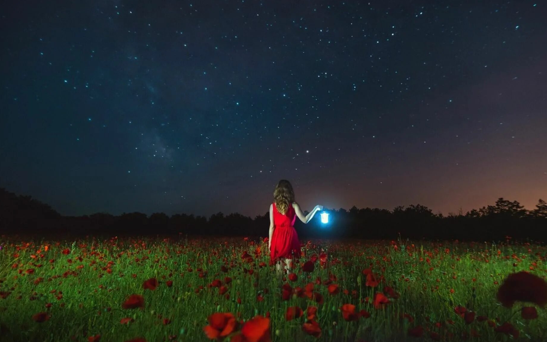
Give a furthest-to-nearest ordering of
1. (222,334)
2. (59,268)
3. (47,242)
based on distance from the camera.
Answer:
1. (47,242)
2. (59,268)
3. (222,334)

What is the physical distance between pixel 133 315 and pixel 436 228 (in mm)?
21521

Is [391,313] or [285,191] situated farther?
[285,191]

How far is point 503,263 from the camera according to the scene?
6491 mm

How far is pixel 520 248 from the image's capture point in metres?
9.45

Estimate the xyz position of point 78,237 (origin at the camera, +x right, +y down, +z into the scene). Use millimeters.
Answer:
(-9159, 3157, 14159)

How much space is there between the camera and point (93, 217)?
24884 mm

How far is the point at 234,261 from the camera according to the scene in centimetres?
560

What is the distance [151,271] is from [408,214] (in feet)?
67.8

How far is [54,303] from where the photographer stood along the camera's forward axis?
11.3 feet

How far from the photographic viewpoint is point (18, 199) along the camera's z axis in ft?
84.3

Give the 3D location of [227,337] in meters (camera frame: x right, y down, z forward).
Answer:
(-0.22, 0.79, 1.41)

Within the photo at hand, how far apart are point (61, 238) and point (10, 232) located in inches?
241

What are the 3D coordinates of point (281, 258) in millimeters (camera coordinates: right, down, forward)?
(137, 1483, 5030)

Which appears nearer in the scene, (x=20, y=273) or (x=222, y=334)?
(x=222, y=334)

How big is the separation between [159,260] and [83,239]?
8.83 meters

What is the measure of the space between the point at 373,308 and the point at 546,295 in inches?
46.9

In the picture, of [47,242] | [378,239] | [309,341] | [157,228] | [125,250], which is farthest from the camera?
[157,228]

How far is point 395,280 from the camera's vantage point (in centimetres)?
538

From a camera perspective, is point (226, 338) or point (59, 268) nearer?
point (226, 338)

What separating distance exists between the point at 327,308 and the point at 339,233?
19.9 m

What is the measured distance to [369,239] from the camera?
18.1m

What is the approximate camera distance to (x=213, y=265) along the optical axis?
5.73m
